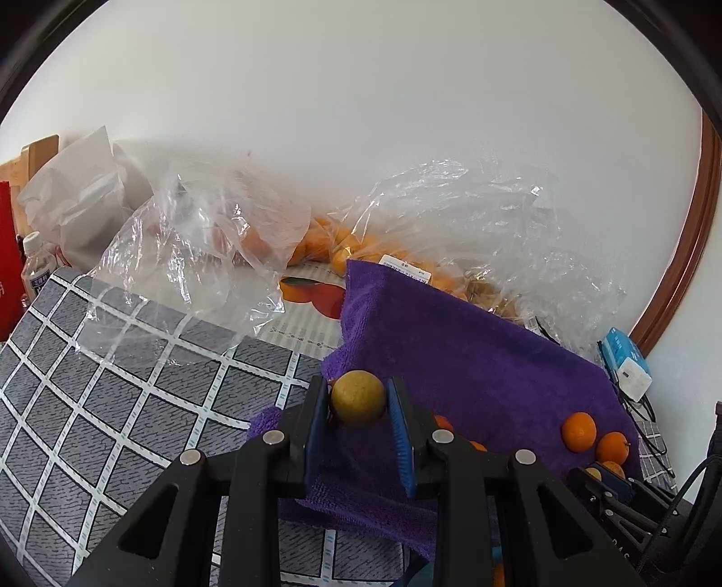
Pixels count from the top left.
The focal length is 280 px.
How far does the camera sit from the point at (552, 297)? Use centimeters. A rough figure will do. 32
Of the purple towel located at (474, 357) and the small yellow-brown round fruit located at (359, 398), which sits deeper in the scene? purple towel
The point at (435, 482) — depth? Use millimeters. 62
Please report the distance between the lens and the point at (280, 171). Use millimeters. 339
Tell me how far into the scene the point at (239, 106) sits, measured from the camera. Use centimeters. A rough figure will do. 29
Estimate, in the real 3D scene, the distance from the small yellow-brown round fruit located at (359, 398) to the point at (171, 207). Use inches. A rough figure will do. 9
